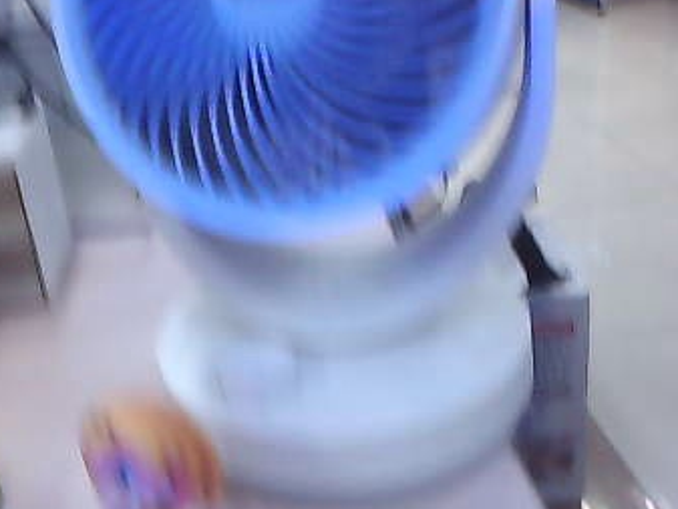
Question: i need the depth for pixel (119, 141)
A. 38.2 cm
B. 21.7 cm
Answer: A.

Question: I want the one farther from the camera, pixel (413, 190) or pixel (580, 240).
A. pixel (413, 190)
B. pixel (580, 240)
Answer: B.

Question: Find the distance between pixel (598, 284) and the camera.
A. 214.9 cm
B. 364.3 cm
Answer: A.

